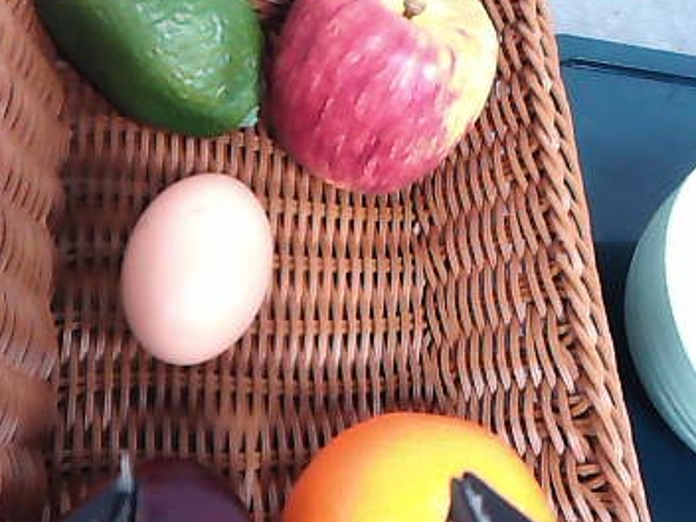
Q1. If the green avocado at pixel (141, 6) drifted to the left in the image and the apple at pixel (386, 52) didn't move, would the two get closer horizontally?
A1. no

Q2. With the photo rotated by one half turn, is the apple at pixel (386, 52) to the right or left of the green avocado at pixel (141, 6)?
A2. left

